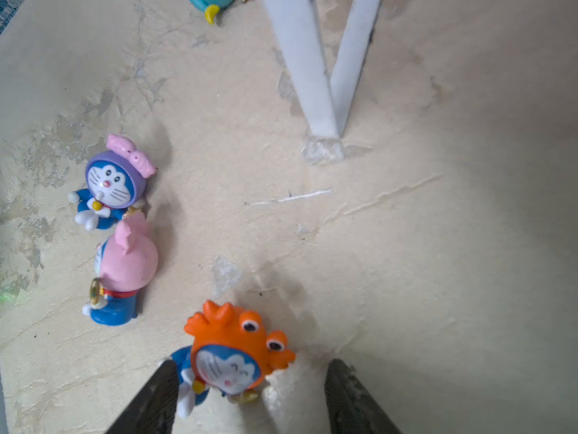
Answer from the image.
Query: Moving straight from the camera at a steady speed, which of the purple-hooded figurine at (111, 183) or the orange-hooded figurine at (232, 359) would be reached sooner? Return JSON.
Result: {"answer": "the orange-hooded figurine"}
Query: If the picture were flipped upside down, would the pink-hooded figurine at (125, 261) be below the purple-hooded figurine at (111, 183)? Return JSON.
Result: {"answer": "no"}
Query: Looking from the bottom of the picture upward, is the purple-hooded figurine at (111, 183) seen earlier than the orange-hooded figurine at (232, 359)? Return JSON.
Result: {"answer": "no"}
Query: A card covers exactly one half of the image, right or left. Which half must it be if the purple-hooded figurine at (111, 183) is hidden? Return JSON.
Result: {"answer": "left"}
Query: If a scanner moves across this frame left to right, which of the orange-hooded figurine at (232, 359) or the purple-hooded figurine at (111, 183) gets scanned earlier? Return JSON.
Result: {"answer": "the purple-hooded figurine"}
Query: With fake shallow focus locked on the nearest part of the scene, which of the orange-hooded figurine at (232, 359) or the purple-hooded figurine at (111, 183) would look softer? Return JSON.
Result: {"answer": "the purple-hooded figurine"}
